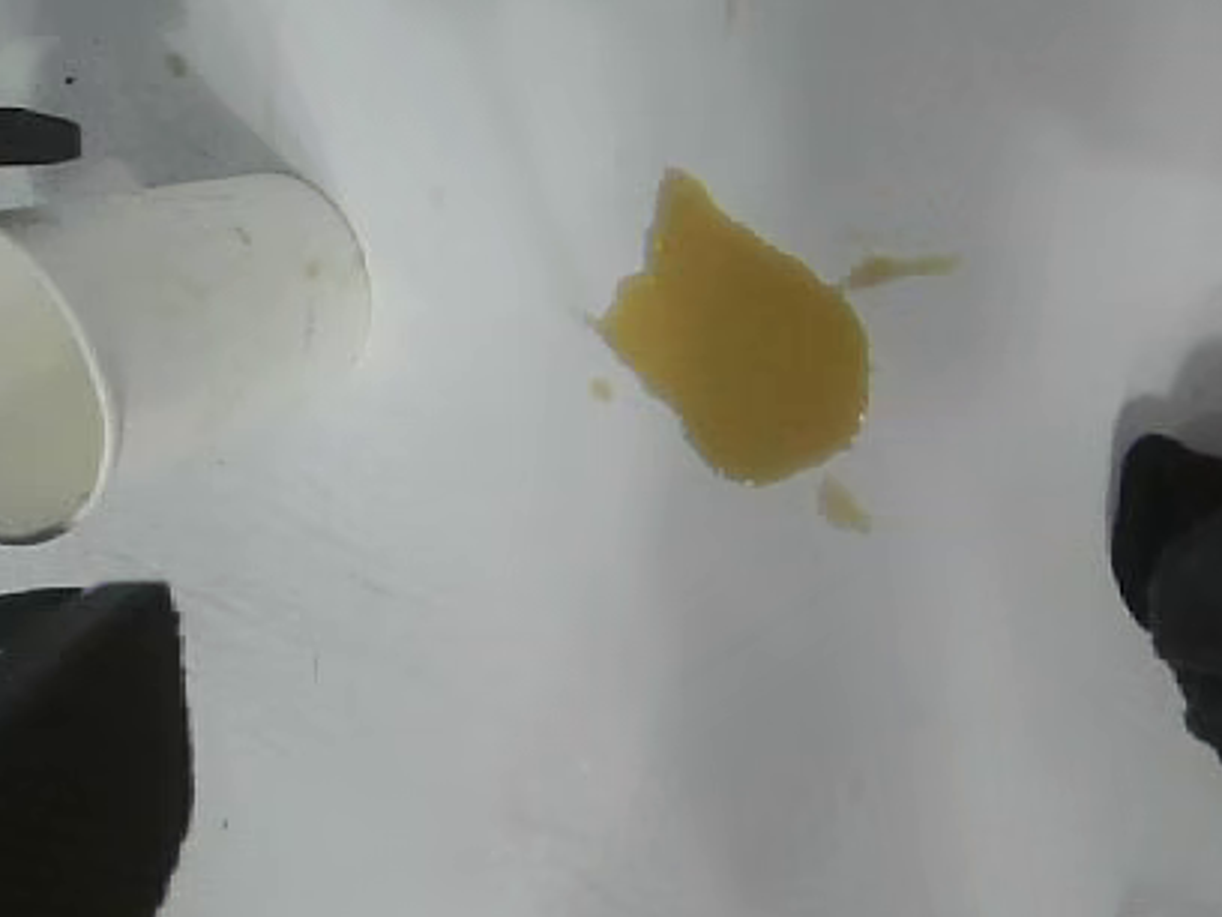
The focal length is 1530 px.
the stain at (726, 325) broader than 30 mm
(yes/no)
yes
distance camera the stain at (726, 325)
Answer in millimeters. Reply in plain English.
Depth: 289 mm.
